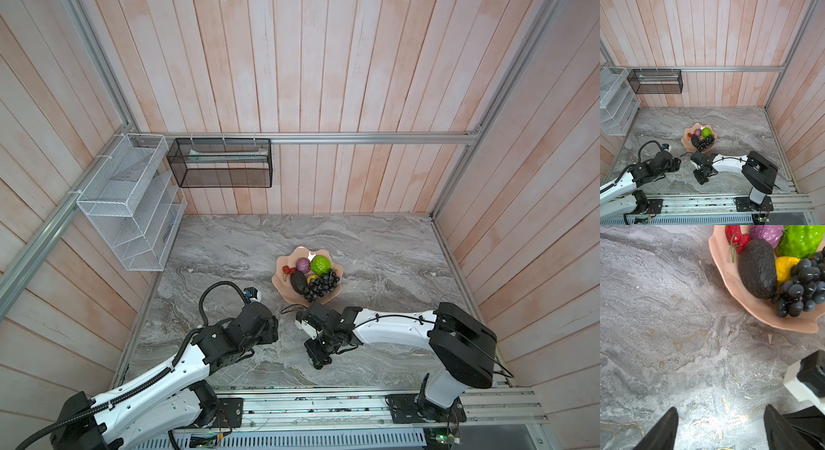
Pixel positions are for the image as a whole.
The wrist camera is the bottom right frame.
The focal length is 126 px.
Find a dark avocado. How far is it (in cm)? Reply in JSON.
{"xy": [757, 268], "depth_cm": 19.5}
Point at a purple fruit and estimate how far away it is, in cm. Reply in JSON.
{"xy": [766, 232], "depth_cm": 20.5}
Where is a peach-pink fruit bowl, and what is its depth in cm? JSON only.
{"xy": [787, 322], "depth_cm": 20.5}
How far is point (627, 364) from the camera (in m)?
0.172
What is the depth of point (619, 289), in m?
0.183
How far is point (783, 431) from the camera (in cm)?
6.8
